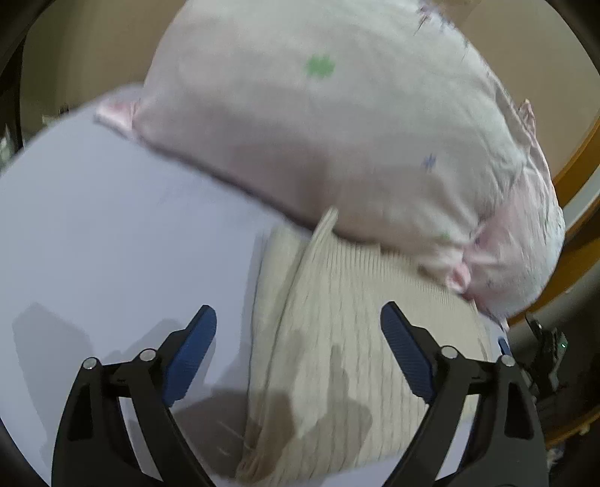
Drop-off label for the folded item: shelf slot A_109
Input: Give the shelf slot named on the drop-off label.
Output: A_109
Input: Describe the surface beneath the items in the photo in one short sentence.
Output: The items are on a flat surface covered in pale lavender fabric.
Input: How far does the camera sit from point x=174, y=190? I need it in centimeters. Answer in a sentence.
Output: Point x=174, y=190 sits about 18.1 centimetres away.
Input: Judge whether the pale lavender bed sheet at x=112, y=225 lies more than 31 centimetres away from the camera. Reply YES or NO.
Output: NO.
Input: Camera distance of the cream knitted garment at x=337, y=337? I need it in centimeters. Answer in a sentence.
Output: I'd say 17.7 centimetres.
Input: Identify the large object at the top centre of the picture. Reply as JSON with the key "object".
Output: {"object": "pillow"}
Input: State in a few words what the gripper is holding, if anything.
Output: Nothing; it's empty.
